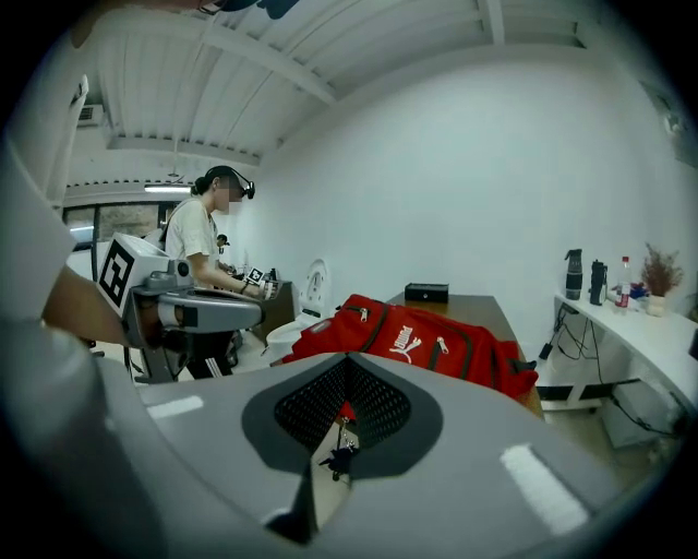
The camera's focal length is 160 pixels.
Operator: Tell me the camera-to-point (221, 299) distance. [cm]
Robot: Around 14.2 centimeters.
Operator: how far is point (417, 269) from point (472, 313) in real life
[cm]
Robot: Around 49.5 centimeters.
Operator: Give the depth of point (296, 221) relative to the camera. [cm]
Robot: Around 179.4 centimeters.
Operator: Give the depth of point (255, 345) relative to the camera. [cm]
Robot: Around 191.4 centimeters.
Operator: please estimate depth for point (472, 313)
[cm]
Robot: Around 61.6 centimeters.
